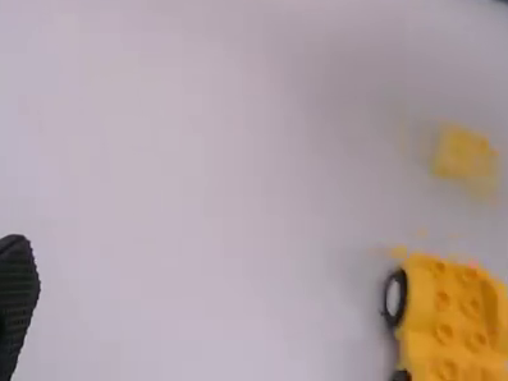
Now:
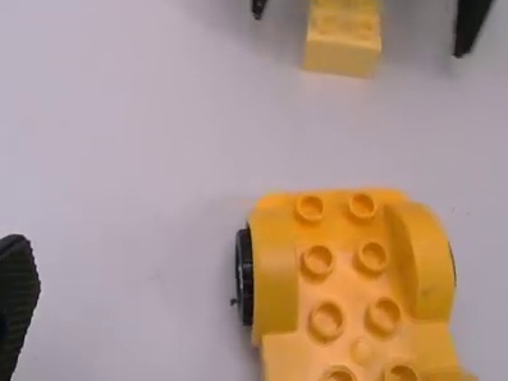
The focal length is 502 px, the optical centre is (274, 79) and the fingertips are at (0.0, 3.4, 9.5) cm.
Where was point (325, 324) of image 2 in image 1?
[443, 335]
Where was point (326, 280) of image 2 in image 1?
[445, 312]
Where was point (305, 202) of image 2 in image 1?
[436, 265]
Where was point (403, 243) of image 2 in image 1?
[491, 305]
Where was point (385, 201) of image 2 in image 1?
[483, 277]
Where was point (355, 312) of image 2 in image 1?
[460, 334]
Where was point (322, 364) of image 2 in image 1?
[440, 356]
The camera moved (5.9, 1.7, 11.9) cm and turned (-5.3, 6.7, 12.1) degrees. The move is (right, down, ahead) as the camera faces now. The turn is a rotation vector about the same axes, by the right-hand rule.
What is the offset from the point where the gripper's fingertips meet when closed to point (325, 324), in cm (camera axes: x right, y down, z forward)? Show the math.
Match in image 1: (443, 335)
Lens distortion: small
With the camera's turn undone = (443, 335) rotated by (5.3, -6.7, -12.1) degrees = (416, 240)
Disparity in x = 416 - 325 = 91 px
Pixels from centre = 416 - 274 = 142 px
Depth = (focal length · move right - pixels from centre · move ahead) / disparity = (502 · 5.9 - 142 · 11.9) / 91 = (2961.8 - 1689.8) / 91 = 1272 / 91 = 14.0 cm
Right of the camera = (x - centre x) · depth / focal length = (325 - 274) · 14.0 / 502 = 1.4 cm
Down from the camera = (y - centre y) · depth / focal length = (324 - 79) · 14.0 / 502 = 6.8 cm
Offset = (right, down, depth) - fingertips = (1.4, 6.8, 14.0) - (0.0, 3.4, 9.5) = (1.4, 3.4, 4.5) cm
Between the fingers? no
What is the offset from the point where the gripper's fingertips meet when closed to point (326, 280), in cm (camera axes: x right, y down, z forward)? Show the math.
Match in image 1: (445, 312)
Lens distortion: small
With the camera's turn undone = (445, 312) rotated by (5.3, -6.7, -12.1) degrees = (414, 219)
Disparity in x = 414 - 326 = 88 px
Pixels from centre = 414 - 274 = 140 px
Depth = (focal length · move right - pixels from centre · move ahead) / disparity = (502 · 5.9 - 140 · 11.9) / 88 = (2961.8 - 1666) / 88 = 1295.8 / 88 = 14.7 cm
Right of the camera = (x - centre x) · depth / focal length = (326 - 274) · 14.7 / 502 = 1.5 cm
Down from the camera = (y - centre y) · depth / focal length = (280 - 79) · 14.7 / 502 = 5.9 cm
Offset = (right, down, depth) - fingertips = (1.5, 5.9, 14.7) - (0.0, 3.4, 9.5) = (1.5, 2.5, 5.2) cm
Between the fingers? no
